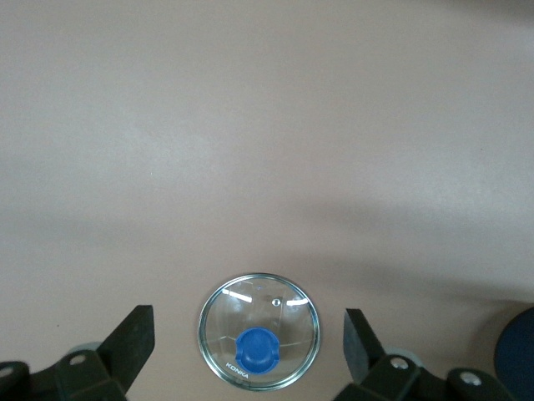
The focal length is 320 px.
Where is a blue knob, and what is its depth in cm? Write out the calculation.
Position in the image: (256, 344)
Edges: (257, 327), (257, 373)
Size in the image = 373 - 327 = 46 px
Real size: about 6.1 cm
Depth = focal length * real size / size in the image = 320 * 6.1 / 46 = 42.4 cm
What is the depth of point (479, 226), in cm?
45.2
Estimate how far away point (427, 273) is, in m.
0.46
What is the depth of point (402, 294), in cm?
45.8
